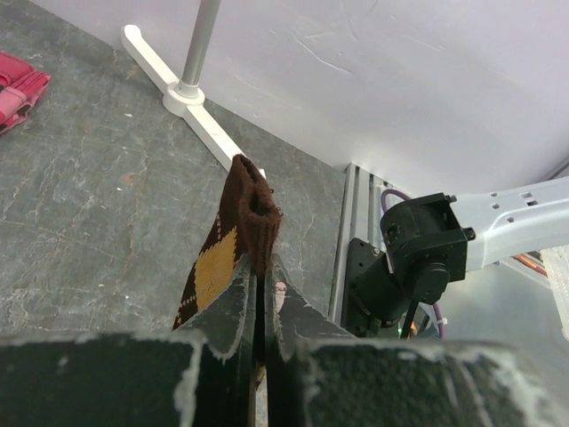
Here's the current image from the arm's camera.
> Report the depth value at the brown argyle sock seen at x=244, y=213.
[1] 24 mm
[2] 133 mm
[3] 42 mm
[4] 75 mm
2
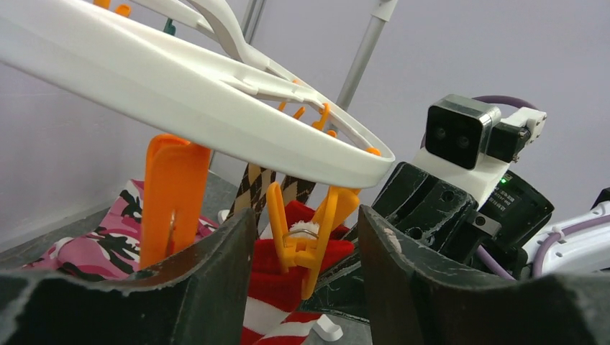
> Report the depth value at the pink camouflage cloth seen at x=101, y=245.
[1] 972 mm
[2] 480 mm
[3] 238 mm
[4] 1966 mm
2
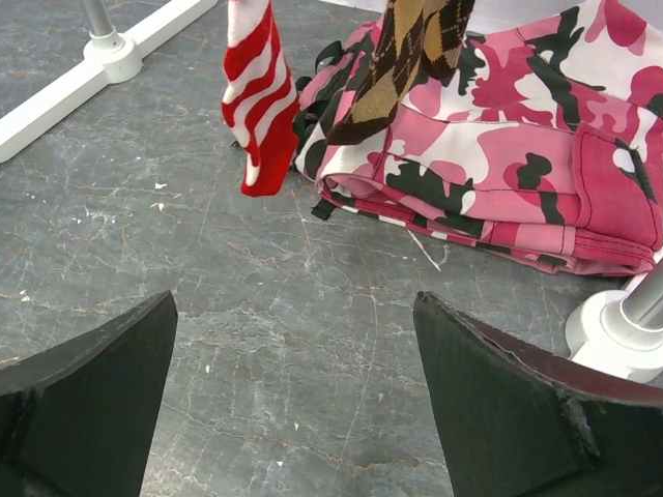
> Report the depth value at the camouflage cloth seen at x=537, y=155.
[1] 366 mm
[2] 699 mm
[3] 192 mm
1
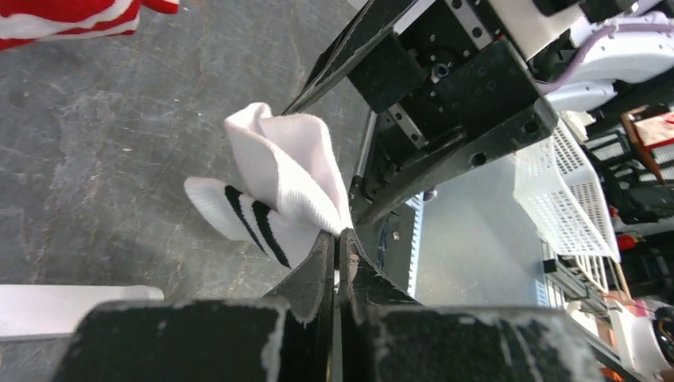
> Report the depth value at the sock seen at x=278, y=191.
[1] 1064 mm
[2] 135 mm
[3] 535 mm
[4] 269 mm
2
